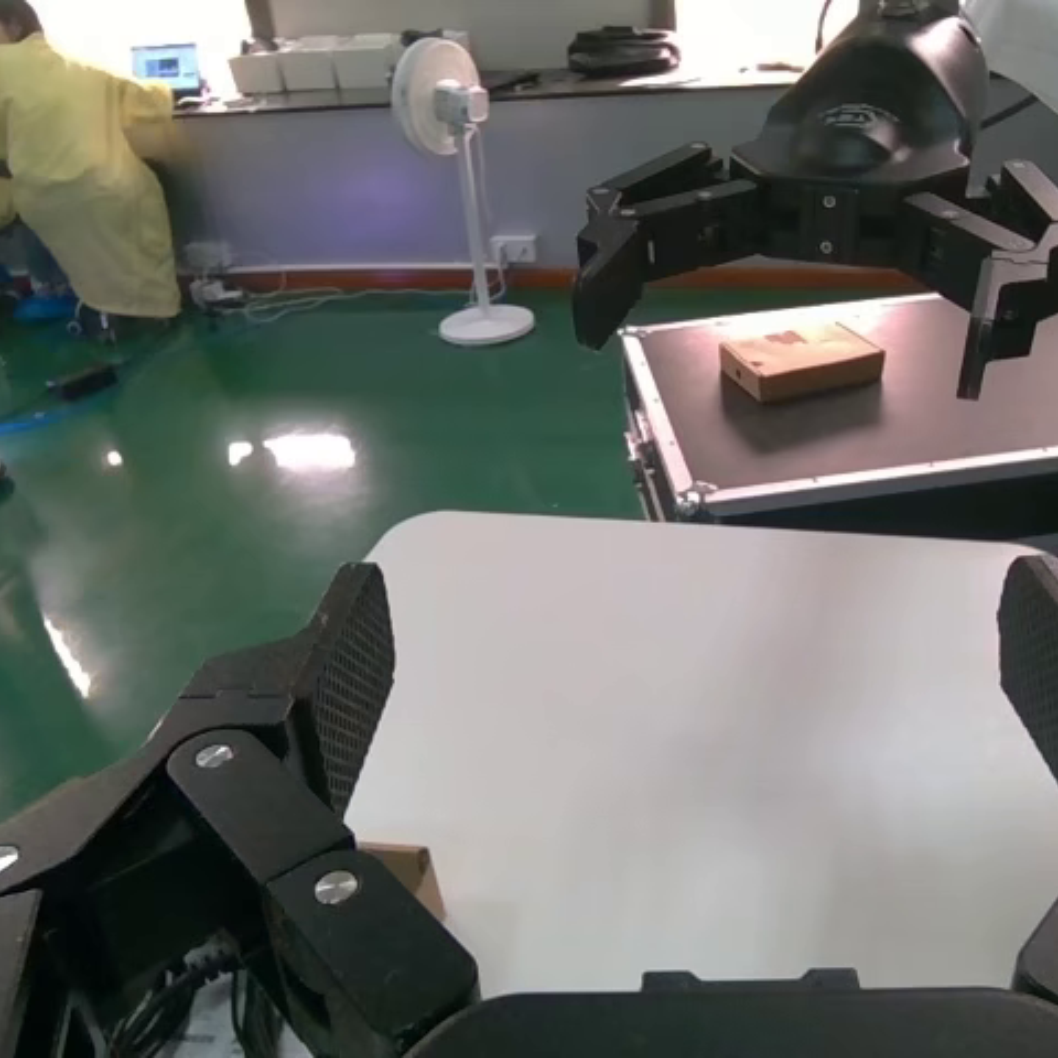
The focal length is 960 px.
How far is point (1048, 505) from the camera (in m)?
1.500
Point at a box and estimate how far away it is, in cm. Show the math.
Pixel: (783, 364)
Edges: (726, 374), (881, 350)
Apparent size = sqrt((881 - 726)^2 + (374 - 350)^2) = 157 px
Real size: about 27.6 cm
Depth = focal length * real size / apparent size = 960 * 27.6 / 157 = 168.8 cm
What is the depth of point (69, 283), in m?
3.648
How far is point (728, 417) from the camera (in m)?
1.584
